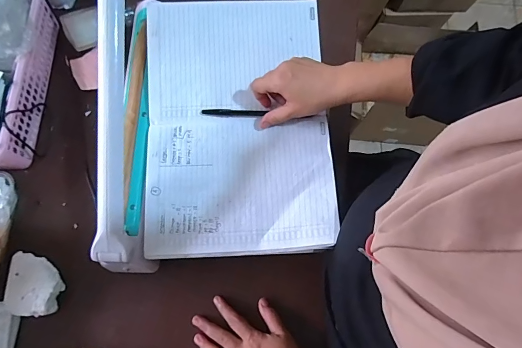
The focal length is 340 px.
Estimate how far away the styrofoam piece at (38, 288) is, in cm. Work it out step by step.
Edges: (30, 253), (30, 317)
Actual size ≈ 8.9 cm
Size in the image = 317 - 253 = 64 px
Distance = focal length × actual size / size in the image = 340 × 8.9 / 64 = 47.3 cm
